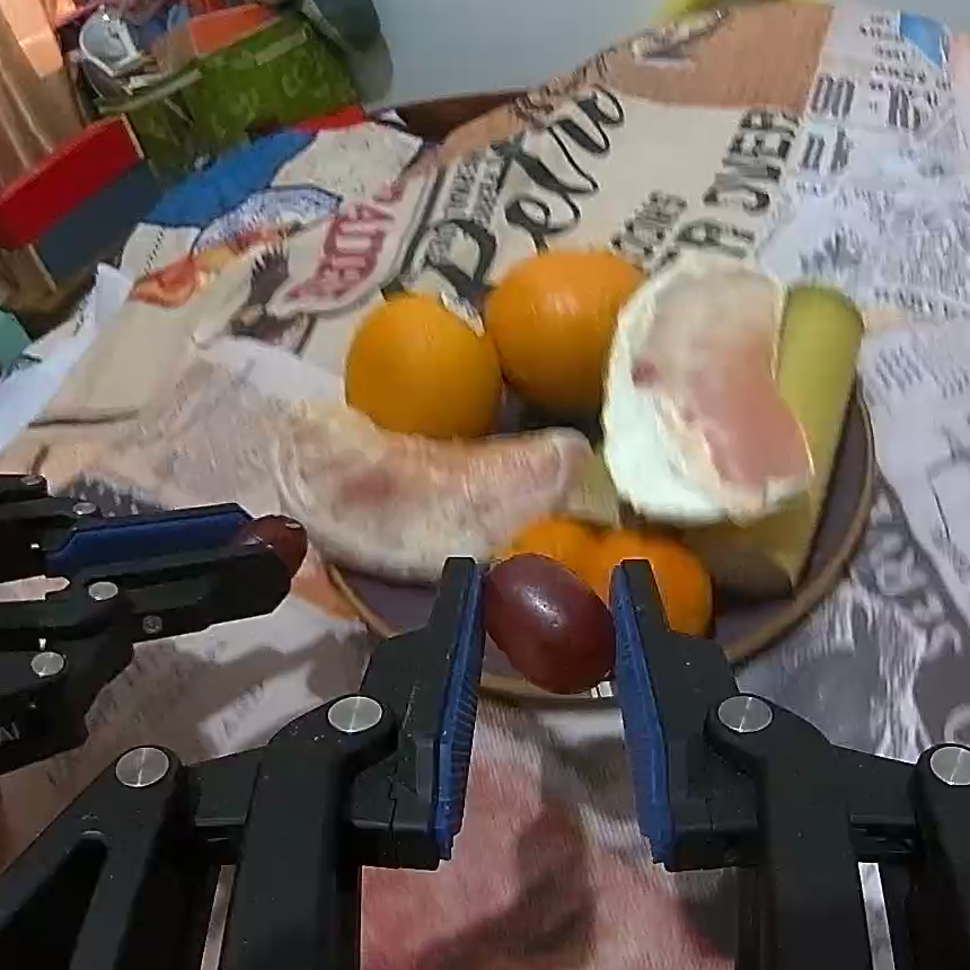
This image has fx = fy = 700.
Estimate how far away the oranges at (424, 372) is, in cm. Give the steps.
True size ~ 4.8 cm
Opposite edges: (413, 435), (439, 296)
Size in pixels = sqrt((439 - 413)**2 + (435 - 296)**2) = 141 px
Depth = focal length * true size / size in pixels = 700 * 4.8 / 141 = 23.8 cm
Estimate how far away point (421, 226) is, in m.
0.41
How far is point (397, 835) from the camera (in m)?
0.06
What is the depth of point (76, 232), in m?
0.92
